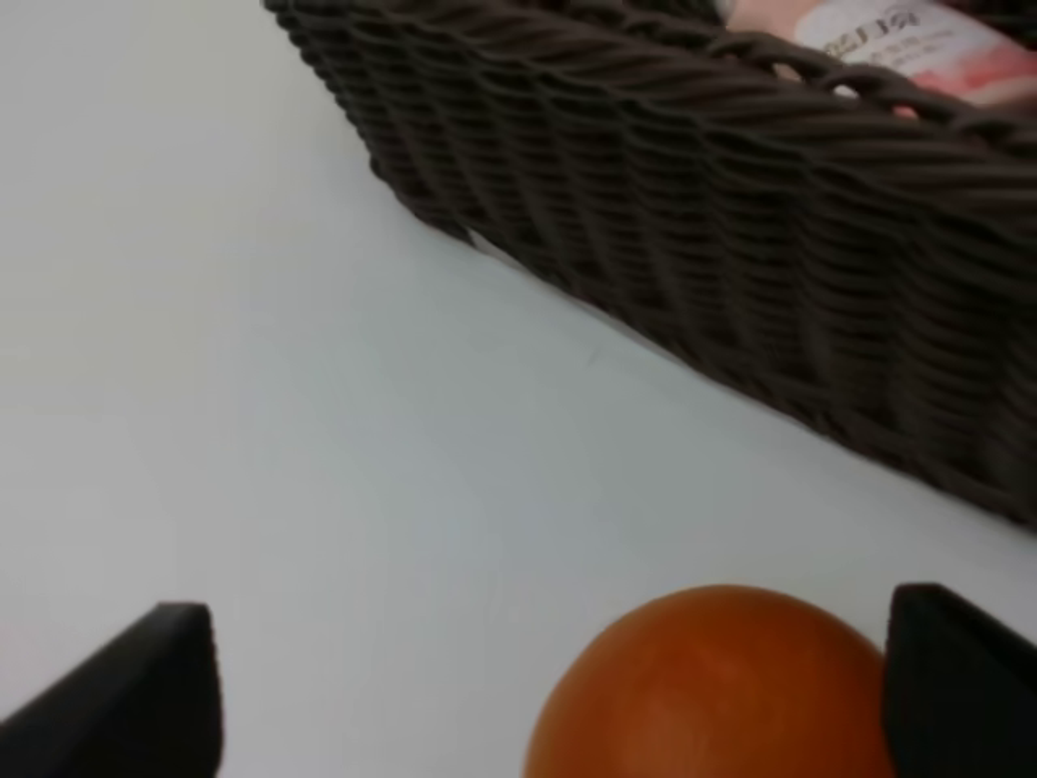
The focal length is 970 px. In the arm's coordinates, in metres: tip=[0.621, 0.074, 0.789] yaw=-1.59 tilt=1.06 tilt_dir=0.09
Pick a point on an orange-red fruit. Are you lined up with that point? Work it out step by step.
Orange-red fruit: pixel (715, 689)
Spot straight below the gripper: (586, 729)
Gap right in the image ≈ 0.019 m
Gap up in the image ≈ 0.003 m
Image right, in the arm's axes = (cos(yaw), sin(yaw)) = (cos(-1.59), sin(-1.59)) = (-0.019, -1.000)
Image up, in the arm's axes = (-sin(yaw), cos(yaw)) = (1.000, -0.019)
Move = gap right × image right + gap up × image up = 0.019 × (-0.019, -1.000) + 0.003 × (1.000, -0.019) = (0.003, -0.019) m
New position = tip + move = (0.621, 0.074) + (0.003, -0.019) = (0.624, 0.055) m
Length of the move = √(0.003² + (-0.019)²) = 0.019 m
Lined up (within 0.02 m)? 0.019 < 0.02, so yes
